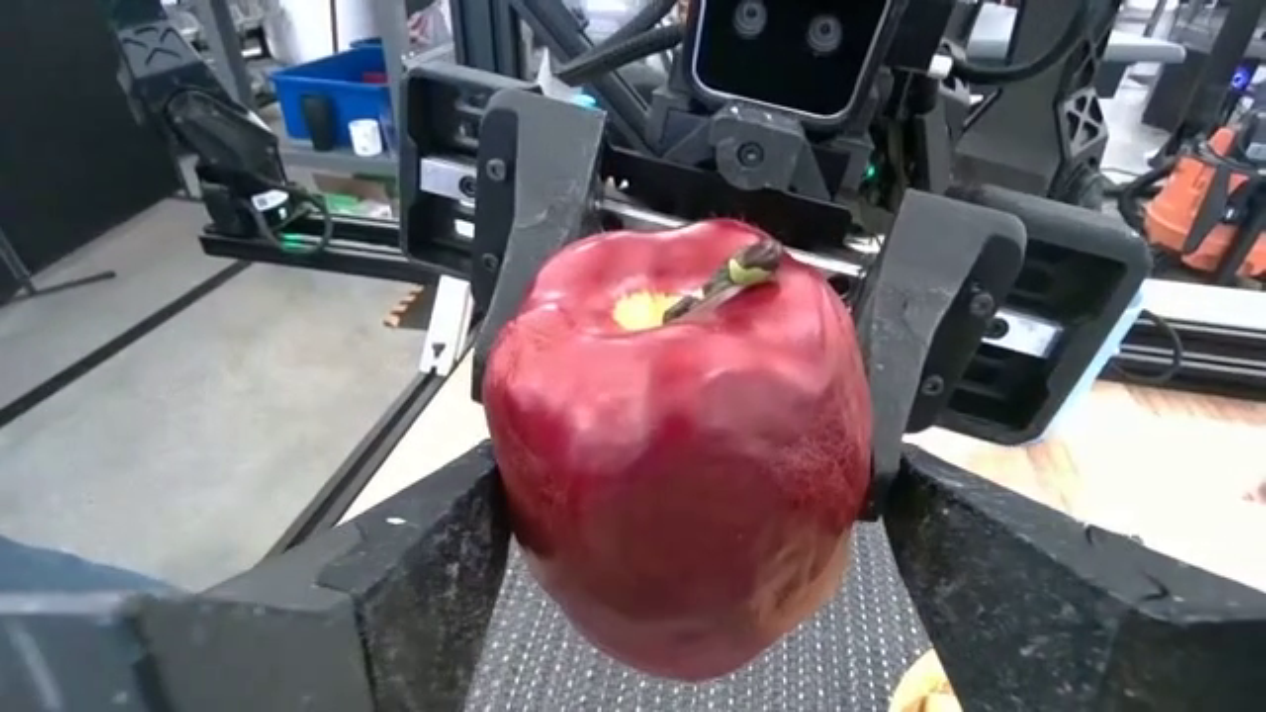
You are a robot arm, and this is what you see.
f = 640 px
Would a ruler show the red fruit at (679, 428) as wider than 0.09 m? no
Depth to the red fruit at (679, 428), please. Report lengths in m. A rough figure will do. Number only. 0.08
